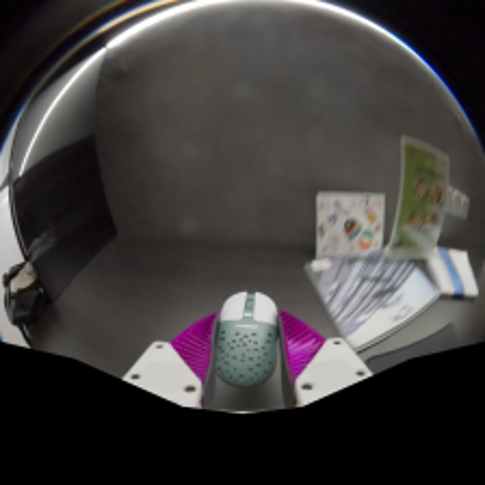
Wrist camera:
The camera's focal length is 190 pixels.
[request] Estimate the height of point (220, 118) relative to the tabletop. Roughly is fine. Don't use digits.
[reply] Thirty-three centimetres.
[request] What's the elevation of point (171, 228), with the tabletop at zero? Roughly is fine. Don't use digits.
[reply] Three centimetres.
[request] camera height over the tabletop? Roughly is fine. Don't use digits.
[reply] Twenty-seven centimetres.
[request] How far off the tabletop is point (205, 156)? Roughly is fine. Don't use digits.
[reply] Twenty-four centimetres.
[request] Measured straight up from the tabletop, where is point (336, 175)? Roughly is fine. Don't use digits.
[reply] Nineteen centimetres.
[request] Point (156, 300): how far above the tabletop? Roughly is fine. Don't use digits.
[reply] Zero centimetres.
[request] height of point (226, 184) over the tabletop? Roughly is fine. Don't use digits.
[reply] Sixteen centimetres.
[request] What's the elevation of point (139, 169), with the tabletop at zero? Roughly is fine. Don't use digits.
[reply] Twenty-four centimetres.
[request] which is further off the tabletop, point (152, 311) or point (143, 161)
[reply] Point (143, 161).
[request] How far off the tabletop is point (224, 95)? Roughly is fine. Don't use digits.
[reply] Forty centimetres.
